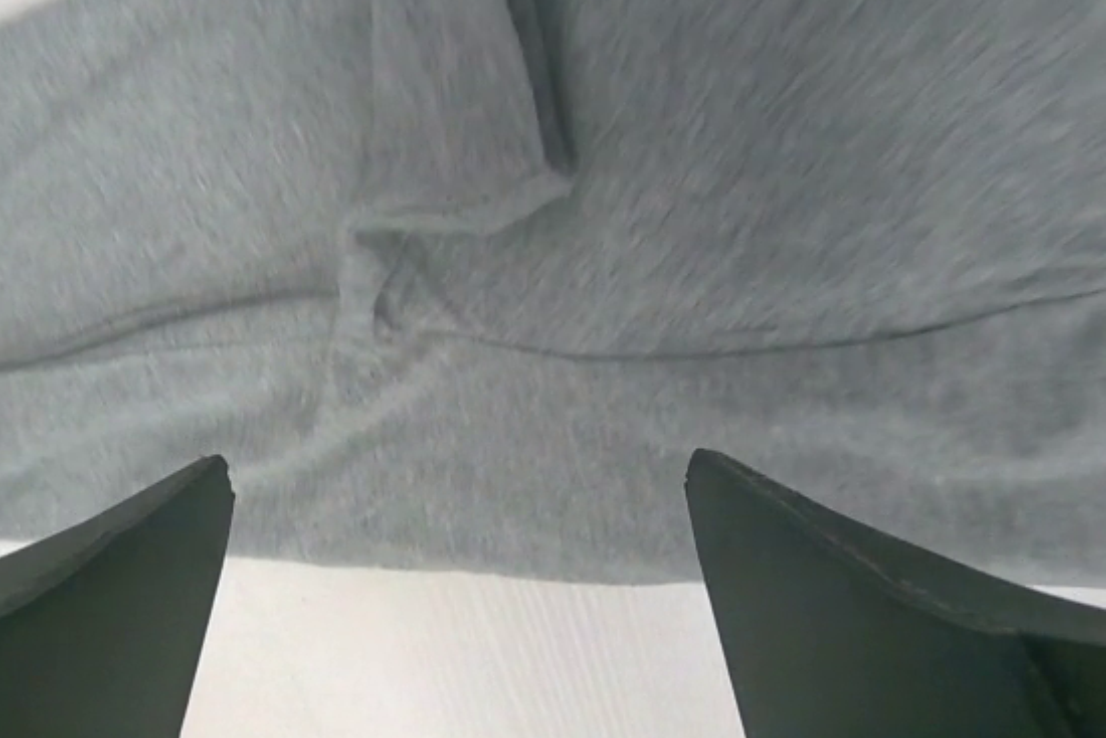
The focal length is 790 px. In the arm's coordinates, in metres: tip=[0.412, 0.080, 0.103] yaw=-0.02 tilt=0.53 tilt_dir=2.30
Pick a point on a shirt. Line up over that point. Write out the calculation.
Shirt: pixel (765, 149)
Going straight down, the gripper lands at: (579, 302)
Error right in the image ≈ 0.041 m
Error up in the image ≈ 0.046 m
Image right, in the arm's axes = (cos(yaw), sin(yaw)) = (cos(-0.02), sin(-0.02)) = (1.000, -0.020)
Image up, in the arm's axes = (-sin(yaw), cos(yaw)) = (0.020, 1.000)
Move = error right × image right + error up × image up = 0.041 × (1.000, -0.020) + 0.046 × (0.020, 1.000) = (0.042, 0.045) m
New position = tip + move = (0.412, 0.080) + (0.042, 0.045) = (0.454, 0.125) m
Length of the move = √(0.042² + 0.045²) = 0.062 m
Lined up already (within 0.02 m)? 0.062 ≥ 0.02, so no
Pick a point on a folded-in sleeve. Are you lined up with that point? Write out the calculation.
Folded-in sleeve: pixel (443, 109)
Going straight down, the gripper lands at: (579, 302)
Error right in the image ≈ -0.039 m
Error up in the image ≈ 0.049 m
Image right, in the arm's axes = (cos(yaw), sin(yaw)) = (cos(-0.02), sin(-0.02)) = (1.000, -0.020)
Image up, in the arm's axes = (-sin(yaw), cos(yaw)) = (0.020, 1.000)
Move = error right × image right + error up × image up = -0.039 × (1.000, -0.020) + 0.049 × (0.020, 1.000) = (-0.038, 0.050) m
New position = tip + move = (0.412, 0.080) + (-0.038, 0.050) = (0.374, 0.130) m
Length of the move = √((-0.038)² + 0.050²) = 0.063 m
Lined up (within 0.02 m)? 0.063 ≥ 0.02, so no
